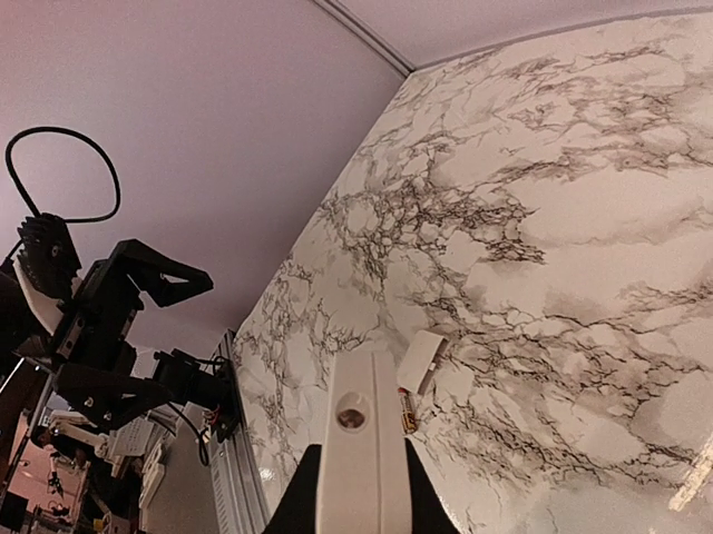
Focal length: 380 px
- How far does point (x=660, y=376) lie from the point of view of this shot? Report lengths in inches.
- 6.4 inches.
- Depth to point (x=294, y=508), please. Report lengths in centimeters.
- Looks like 6.7 centimeters.
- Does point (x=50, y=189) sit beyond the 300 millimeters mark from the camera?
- Yes.
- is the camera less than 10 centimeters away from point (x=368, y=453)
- Yes.
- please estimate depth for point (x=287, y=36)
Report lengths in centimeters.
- Around 71.8 centimeters.
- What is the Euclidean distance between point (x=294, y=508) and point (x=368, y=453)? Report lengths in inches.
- The distance is about 0.9 inches.
